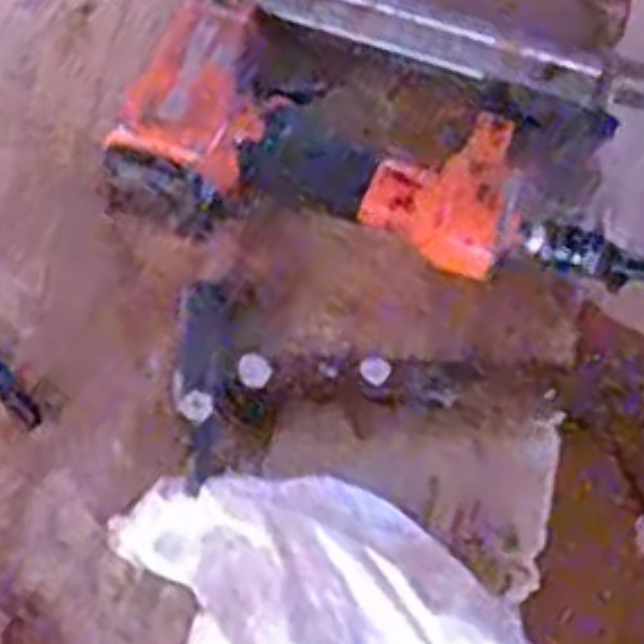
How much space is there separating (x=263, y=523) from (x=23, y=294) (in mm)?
171

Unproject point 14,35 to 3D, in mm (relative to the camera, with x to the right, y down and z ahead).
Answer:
(-170, -158, 724)

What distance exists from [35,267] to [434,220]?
0.195 meters

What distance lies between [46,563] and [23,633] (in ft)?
0.104

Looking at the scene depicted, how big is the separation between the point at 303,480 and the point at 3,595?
142 millimetres

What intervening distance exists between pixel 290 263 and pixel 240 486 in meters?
0.111

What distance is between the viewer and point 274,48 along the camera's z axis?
0.659 meters

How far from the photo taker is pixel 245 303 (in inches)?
24.33

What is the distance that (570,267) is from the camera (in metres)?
0.640

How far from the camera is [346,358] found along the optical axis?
2.047 feet

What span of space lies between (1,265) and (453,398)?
228mm

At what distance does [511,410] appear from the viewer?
62.8cm

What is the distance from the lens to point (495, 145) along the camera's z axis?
2.159 ft

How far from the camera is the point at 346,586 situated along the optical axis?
1.824 ft

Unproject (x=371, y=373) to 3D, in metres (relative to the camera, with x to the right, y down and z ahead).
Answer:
(0.023, 0.024, 0.624)

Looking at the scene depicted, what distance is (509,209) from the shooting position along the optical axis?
643mm

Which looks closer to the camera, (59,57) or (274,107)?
(274,107)

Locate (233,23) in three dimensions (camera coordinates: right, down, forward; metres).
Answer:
(-0.044, -0.148, 0.654)

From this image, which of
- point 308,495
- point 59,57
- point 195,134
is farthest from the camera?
point 59,57

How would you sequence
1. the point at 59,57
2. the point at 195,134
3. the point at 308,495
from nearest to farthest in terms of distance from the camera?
the point at 308,495
the point at 195,134
the point at 59,57

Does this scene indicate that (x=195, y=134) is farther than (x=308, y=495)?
Yes

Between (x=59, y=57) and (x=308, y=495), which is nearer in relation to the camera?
(x=308, y=495)

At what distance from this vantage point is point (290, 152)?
2.089 ft
